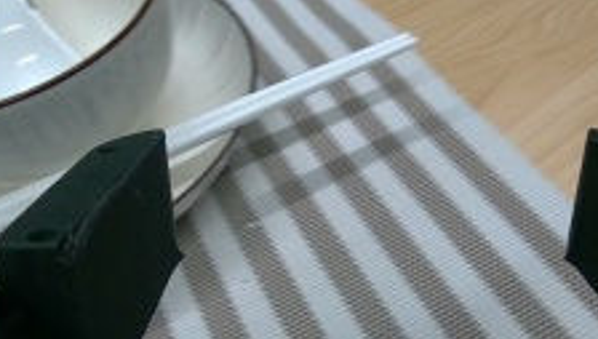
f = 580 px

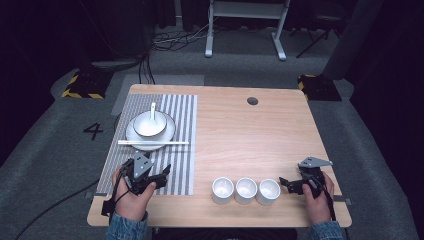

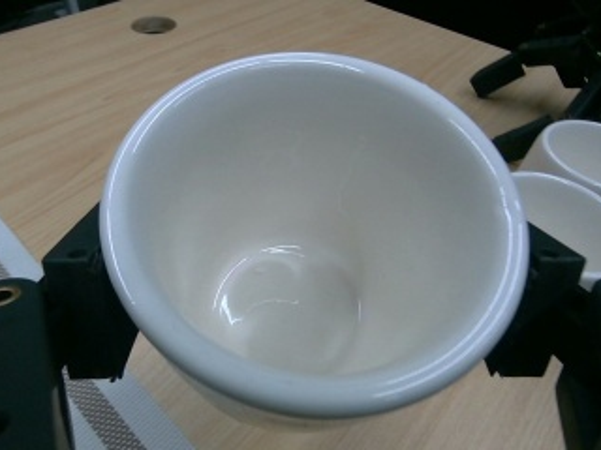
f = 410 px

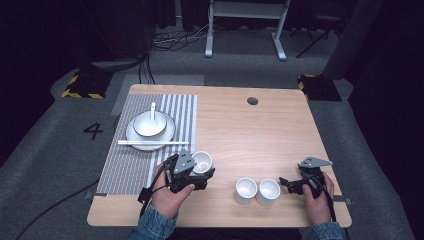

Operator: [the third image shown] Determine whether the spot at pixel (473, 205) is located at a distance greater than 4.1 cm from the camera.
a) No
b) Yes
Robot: b
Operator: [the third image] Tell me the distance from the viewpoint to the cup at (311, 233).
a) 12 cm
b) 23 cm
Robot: a
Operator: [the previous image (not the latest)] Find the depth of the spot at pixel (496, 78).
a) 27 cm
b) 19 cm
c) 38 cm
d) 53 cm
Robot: c
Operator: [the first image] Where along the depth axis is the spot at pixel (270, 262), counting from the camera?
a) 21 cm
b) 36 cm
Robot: a
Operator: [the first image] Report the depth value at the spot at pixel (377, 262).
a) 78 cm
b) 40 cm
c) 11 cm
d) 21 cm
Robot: d
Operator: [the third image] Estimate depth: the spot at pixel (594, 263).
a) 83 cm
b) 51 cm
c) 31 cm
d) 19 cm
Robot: d
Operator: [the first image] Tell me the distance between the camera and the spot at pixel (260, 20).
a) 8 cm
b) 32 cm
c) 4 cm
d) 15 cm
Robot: b
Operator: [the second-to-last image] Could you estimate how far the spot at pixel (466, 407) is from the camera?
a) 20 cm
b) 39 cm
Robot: a
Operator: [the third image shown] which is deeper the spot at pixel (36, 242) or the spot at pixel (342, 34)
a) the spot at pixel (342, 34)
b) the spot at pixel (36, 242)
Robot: a
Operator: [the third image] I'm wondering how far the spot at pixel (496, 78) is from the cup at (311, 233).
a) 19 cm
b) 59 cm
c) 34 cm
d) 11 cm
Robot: c
